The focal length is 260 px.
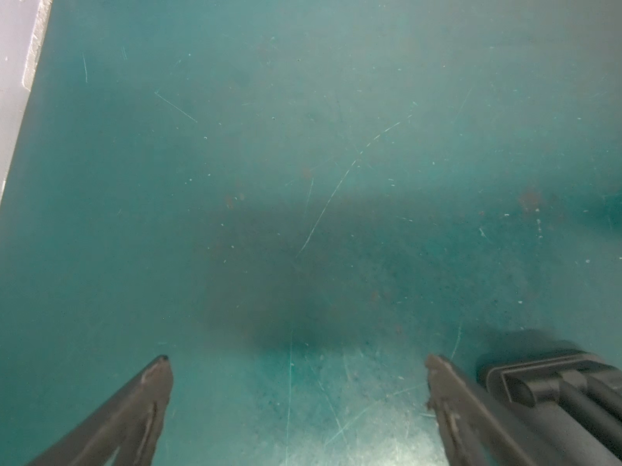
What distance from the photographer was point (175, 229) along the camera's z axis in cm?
19.3

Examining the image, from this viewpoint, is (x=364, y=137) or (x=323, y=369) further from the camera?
(x=364, y=137)

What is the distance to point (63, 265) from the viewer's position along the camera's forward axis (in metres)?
0.188

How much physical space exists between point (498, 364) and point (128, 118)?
32.5cm

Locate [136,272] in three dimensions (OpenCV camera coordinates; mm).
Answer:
(-128, 26, 186)

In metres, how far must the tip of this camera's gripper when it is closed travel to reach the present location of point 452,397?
0.050

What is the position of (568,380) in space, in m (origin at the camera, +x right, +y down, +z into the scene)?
(0.129, 0.069, 0.141)

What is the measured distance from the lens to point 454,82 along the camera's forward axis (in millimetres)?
219

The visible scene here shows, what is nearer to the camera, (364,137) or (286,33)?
(364,137)

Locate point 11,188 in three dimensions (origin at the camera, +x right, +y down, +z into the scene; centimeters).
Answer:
(-25.0, -3.5, 20.5)

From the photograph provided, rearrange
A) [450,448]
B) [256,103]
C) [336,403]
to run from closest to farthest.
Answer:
1. [450,448]
2. [336,403]
3. [256,103]

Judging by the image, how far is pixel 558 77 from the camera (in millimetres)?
218

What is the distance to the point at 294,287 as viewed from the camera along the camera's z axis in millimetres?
181

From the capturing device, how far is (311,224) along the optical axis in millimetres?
192

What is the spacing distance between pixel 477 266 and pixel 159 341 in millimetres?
219

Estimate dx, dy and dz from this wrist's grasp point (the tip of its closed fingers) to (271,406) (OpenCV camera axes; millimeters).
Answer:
(-19, 52, 69)

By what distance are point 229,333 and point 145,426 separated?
9.3 centimetres

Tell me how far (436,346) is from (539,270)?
0.278 feet

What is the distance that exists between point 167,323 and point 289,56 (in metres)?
0.228

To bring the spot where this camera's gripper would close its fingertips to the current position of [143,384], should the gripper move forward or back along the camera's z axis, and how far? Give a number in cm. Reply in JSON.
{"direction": "back", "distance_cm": 1.7}

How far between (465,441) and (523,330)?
127mm

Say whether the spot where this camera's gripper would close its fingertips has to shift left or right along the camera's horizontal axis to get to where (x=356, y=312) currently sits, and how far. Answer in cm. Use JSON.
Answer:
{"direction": "right", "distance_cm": 3.5}

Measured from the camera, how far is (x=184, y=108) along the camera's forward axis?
0.220 meters

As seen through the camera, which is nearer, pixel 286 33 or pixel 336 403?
pixel 336 403

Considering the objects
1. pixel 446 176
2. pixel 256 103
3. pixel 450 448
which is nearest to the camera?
pixel 450 448

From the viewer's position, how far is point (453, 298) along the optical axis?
178 mm

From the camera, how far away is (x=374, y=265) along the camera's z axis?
0.184 metres
